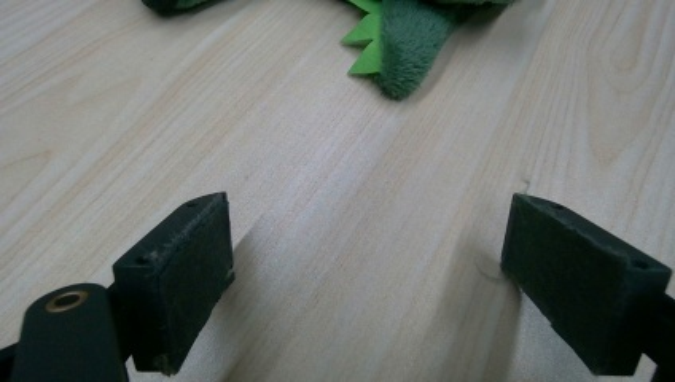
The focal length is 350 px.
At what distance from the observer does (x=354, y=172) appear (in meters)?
0.12

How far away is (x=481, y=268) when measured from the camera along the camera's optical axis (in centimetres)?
10.3

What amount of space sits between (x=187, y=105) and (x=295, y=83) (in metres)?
0.04

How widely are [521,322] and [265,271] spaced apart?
2.92 inches

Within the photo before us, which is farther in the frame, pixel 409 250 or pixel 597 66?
pixel 597 66

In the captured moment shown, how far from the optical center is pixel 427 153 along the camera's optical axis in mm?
122

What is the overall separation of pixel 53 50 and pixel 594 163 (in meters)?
0.22

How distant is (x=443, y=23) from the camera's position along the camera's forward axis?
137mm

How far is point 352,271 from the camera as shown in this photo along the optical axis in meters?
0.10

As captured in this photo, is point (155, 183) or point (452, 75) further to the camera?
point (452, 75)

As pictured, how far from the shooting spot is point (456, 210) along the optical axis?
11.1cm

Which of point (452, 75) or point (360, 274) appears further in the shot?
point (452, 75)

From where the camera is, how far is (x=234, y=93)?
0.441 ft

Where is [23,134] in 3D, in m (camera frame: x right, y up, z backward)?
(-0.115, 0.021, -0.125)

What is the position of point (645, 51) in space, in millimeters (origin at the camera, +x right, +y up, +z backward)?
(131, 59, -146)

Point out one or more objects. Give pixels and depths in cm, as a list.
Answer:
- garment (401, 48): 12.9 cm

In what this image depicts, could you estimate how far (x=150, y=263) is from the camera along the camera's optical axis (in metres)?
0.06

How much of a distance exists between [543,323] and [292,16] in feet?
0.50
